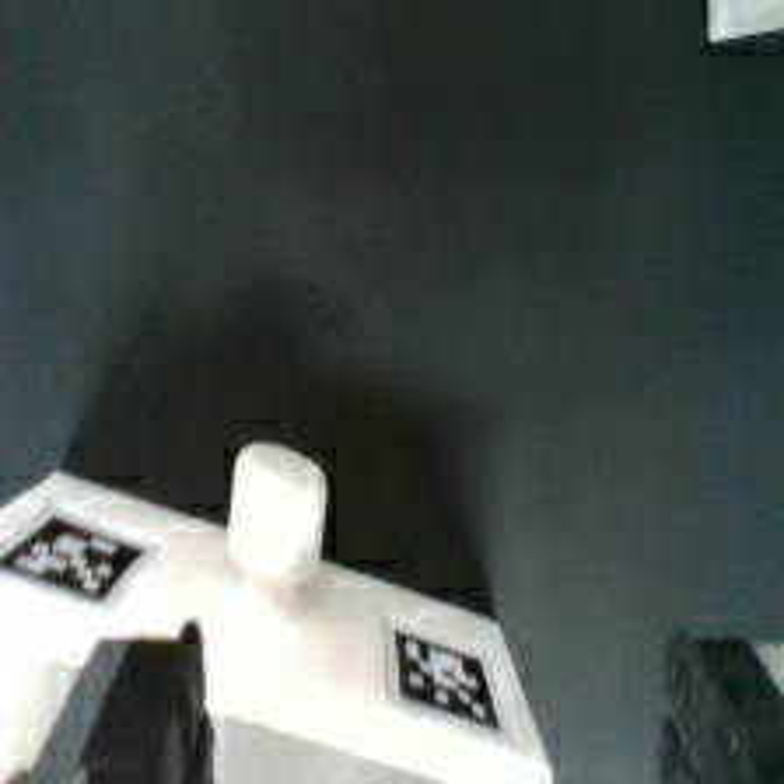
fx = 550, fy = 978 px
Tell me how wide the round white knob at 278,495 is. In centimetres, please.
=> about 1.8cm
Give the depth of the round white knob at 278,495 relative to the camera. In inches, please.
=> about 4.3in
